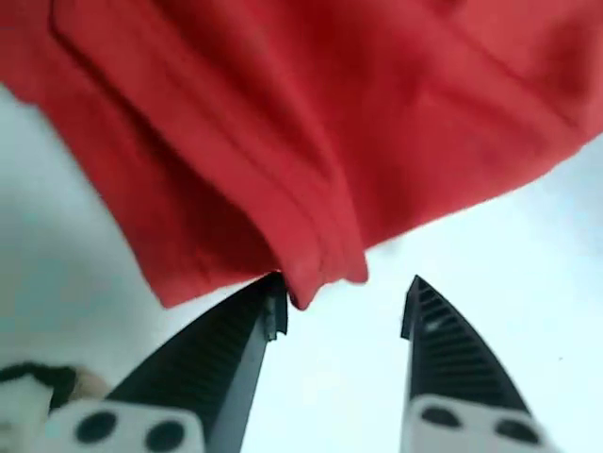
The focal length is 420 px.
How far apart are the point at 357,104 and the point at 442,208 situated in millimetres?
41

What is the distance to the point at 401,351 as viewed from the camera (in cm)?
14.6

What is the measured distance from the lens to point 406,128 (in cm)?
12.4

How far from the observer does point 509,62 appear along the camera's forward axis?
0.394 feet

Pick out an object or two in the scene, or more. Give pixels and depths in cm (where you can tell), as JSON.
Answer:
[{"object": "table", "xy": [509, 237], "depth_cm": 13.6}, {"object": "red shirt", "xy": [284, 124]}]

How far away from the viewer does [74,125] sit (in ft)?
0.374

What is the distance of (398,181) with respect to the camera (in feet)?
0.423

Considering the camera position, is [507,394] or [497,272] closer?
[507,394]

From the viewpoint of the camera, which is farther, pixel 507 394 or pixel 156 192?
pixel 156 192

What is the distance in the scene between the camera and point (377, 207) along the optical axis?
0.131 m

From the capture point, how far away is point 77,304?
5.07 inches

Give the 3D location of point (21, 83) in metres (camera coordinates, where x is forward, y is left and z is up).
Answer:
(0.109, 0.075, 0.037)

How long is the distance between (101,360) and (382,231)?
0.322ft

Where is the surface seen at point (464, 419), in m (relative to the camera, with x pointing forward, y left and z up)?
(0.074, -0.026, -0.033)

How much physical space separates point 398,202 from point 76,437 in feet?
0.323

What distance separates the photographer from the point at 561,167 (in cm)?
13.0

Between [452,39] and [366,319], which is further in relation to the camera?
[366,319]
